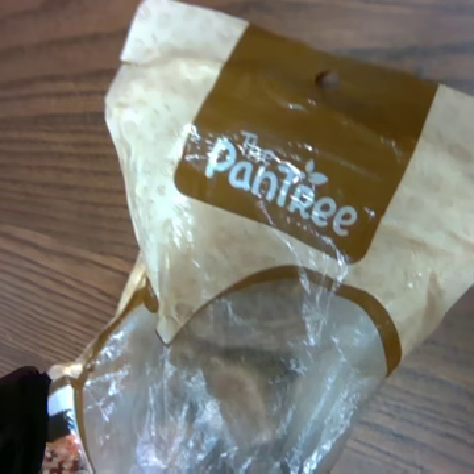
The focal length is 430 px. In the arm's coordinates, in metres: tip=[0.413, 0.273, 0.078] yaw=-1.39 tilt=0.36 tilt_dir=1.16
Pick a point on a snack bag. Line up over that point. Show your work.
Snack bag: pixel (335, 183)
Going straight down, the gripper lands at: (324, 298)
Gap right in the image ≈ 0.002 m
Gap up in the image ≈ 0.040 m
Image right, in the arm's axes = (cos(yaw), sin(yaw)) = (cos(-1.39), sin(-1.39)) = (0.180, -0.984)
Image up, in the arm's axes = (-sin(yaw), cos(yaw)) = (0.984, 0.180)
Move = gap right × image right + gap up × image up = 0.002 × (0.180, -0.984) + 0.040 × (0.984, 0.180) = (0.040, 0.005) m
New position = tip + move = (0.413, 0.273) + (0.040, 0.005) = (0.453, 0.278) m
Length of the move = √(0.040² + 0.005²) = 0.040 m
Lined up to begin with (within 0.02 m)? 0.040 ≥ 0.02, so no
